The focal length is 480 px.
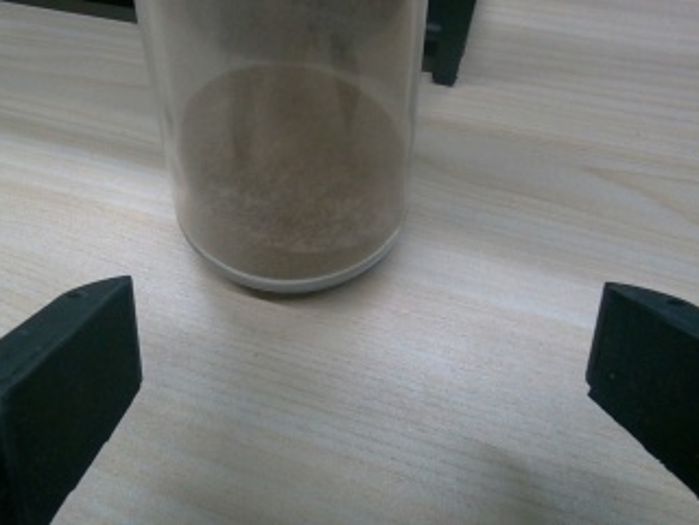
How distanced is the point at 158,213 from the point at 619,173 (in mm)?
209

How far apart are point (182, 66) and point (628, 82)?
24.9 centimetres

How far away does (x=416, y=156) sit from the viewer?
228 mm

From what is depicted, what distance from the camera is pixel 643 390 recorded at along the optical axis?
85mm

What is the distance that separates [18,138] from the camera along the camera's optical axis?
0.739 ft

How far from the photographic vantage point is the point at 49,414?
0.200ft

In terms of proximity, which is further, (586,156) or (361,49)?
(586,156)

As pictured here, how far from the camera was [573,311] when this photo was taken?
0.18 meters

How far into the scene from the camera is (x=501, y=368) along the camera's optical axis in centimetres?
16.7

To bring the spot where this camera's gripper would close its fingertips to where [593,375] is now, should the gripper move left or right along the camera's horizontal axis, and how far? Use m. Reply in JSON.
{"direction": "right", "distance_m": 0.047}

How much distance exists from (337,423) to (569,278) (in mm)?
107

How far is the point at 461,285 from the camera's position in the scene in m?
0.19

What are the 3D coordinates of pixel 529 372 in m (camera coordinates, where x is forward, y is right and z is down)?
(0.166, 0.061, 0.038)

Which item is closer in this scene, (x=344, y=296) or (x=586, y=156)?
(x=344, y=296)

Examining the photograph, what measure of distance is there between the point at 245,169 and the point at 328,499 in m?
0.10

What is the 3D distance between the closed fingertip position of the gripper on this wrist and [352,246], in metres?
0.06

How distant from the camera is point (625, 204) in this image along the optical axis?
0.21 meters

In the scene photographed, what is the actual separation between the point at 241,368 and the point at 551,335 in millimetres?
111

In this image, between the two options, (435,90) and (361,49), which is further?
(435,90)

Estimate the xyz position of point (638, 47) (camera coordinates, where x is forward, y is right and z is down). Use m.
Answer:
(0.291, 0.171, -0.127)

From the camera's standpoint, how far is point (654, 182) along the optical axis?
22.3 cm

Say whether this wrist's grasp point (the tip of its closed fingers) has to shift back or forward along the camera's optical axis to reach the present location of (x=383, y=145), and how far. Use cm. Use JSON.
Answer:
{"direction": "forward", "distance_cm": 3.4}

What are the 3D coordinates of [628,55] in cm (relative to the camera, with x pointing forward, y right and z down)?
(28.5, 16.1, -12.0)

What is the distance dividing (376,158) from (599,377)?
8.6 cm

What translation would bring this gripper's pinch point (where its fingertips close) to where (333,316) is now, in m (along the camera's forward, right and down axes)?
(0.063, -0.008, 0.013)

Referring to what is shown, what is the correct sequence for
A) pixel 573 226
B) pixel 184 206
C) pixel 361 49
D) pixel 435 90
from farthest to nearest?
pixel 435 90 > pixel 573 226 > pixel 184 206 > pixel 361 49

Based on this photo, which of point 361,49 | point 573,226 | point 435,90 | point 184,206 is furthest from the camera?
point 435,90
